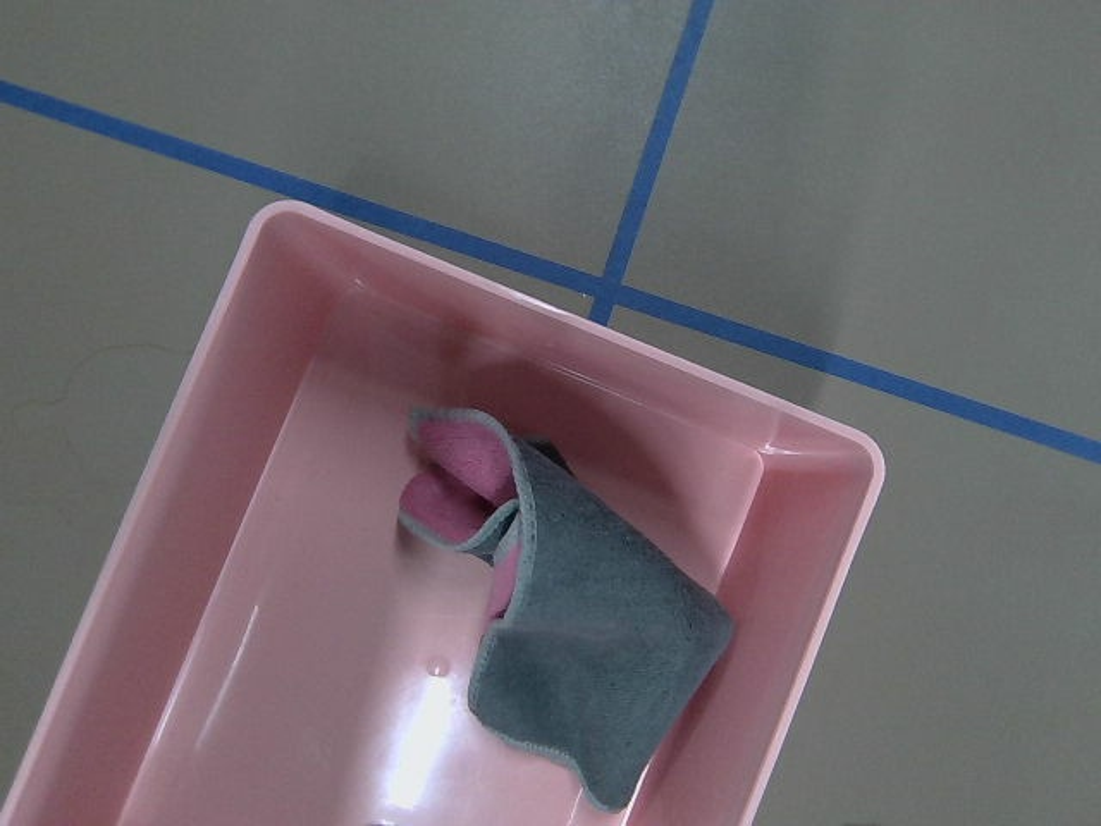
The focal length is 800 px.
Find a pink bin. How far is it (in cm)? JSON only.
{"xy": [265, 670], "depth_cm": 37.7}
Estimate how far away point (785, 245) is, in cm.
39.5
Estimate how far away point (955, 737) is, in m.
0.394
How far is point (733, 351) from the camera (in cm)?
39.3
